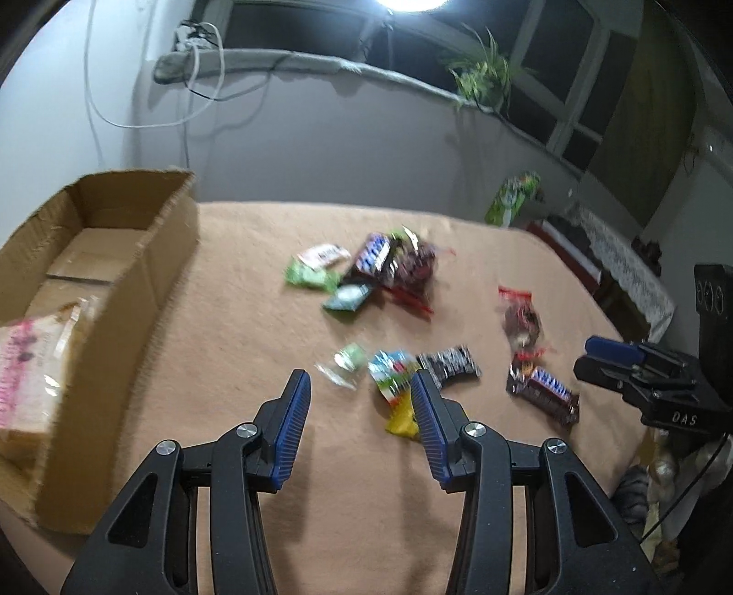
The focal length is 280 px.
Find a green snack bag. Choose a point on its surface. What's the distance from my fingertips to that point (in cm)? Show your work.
Where the fingertips would meet: pixel (360, 377), depth ≈ 13.1 cm
Green snack bag: pixel (301, 275), depth ≈ 21.7 cm
Ahead = object depth − fingertip depth = 21.7 − 13.1 = 8.6 cm
Right of the fingertips ≈ -4.6 cm
Down from the fingertips ≈ -5.7 cm
Distance = √(ahead² + right² + down²) = √(8.6² + (-4.6)² + (-5.7)²) = 11.3 cm
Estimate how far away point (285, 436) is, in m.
0.077
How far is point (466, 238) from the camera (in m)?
0.361
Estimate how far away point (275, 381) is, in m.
0.157
